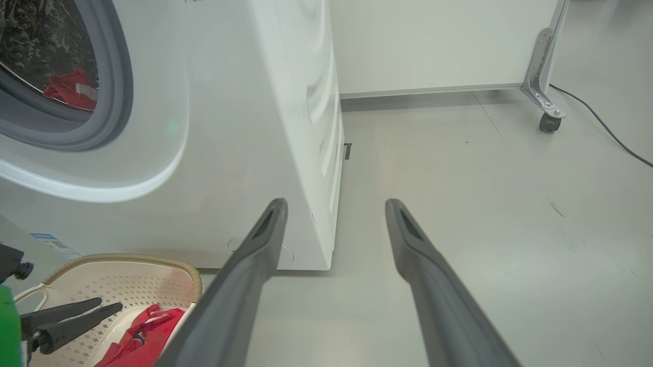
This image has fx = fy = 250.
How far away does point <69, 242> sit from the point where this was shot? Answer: Around 0.430 metres
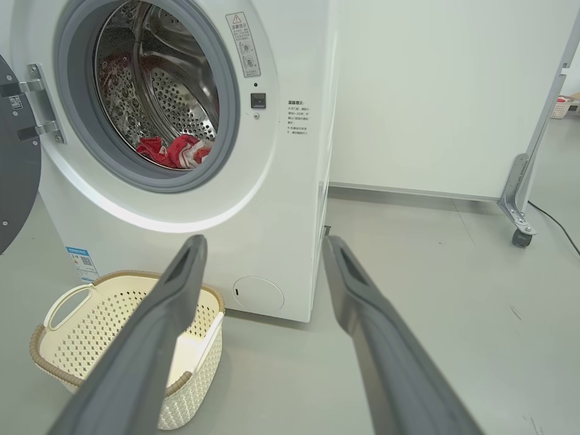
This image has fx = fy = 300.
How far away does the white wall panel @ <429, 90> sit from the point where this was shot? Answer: Around 0.860 metres
